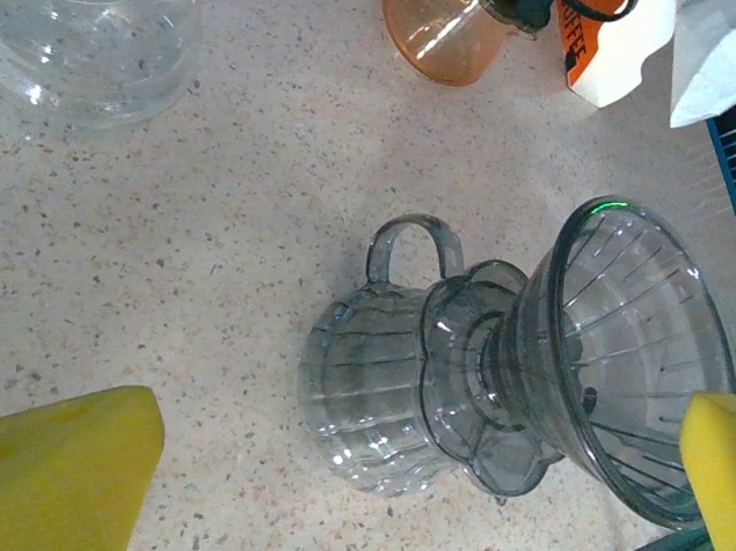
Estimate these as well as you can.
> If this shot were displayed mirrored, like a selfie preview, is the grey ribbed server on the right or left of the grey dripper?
right
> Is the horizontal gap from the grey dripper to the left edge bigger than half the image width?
yes
